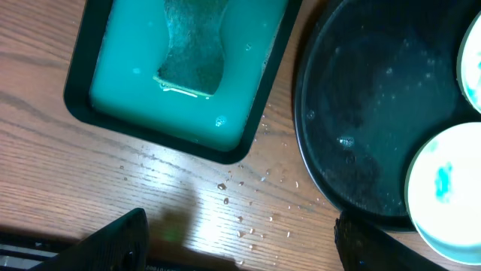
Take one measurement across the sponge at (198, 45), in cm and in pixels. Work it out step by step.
True span ~ 5.3 cm
Edge pixels: (169, 42), (222, 49)
Span in pixels = sqrt((222 - 169)**2 + (49 - 42)**2) = 53 px
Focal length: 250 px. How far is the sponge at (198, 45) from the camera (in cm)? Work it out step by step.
Depth = focal length * true span / span in pixels = 250 * 5.3 / 53 = 25.0 cm
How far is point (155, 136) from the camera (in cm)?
26.4
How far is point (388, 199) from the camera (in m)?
0.339
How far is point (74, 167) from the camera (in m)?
0.276
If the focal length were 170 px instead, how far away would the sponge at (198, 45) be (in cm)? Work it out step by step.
Depth = focal length * true span / span in pixels = 170 * 5.3 / 53 = 17.0 cm
